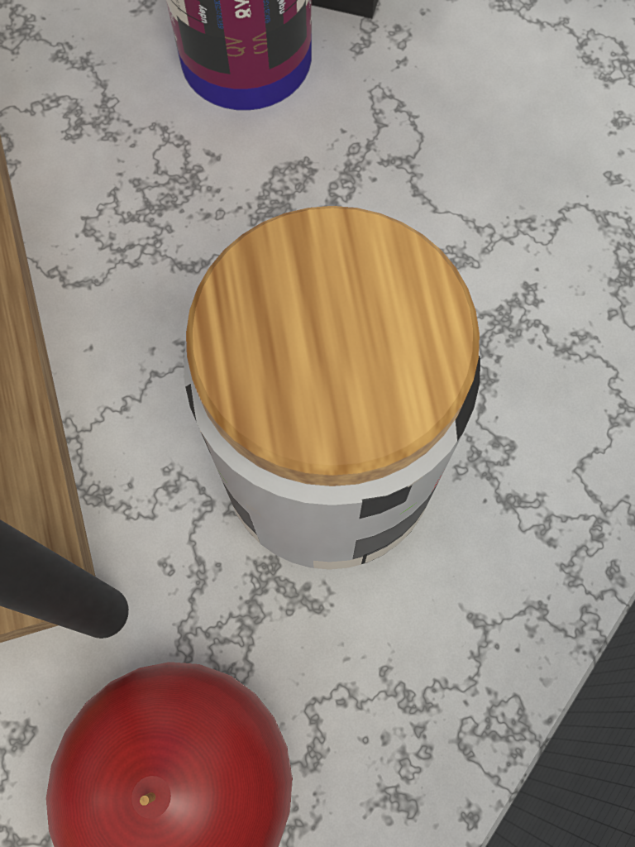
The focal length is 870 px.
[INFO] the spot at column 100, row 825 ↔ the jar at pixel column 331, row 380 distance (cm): 14.5
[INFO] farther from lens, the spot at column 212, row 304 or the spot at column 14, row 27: spot at column 14, row 27
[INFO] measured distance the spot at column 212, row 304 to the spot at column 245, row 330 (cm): 1.1
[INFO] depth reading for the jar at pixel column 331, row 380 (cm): 22.1
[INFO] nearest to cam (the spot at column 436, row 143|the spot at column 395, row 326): spot at column 395, row 326
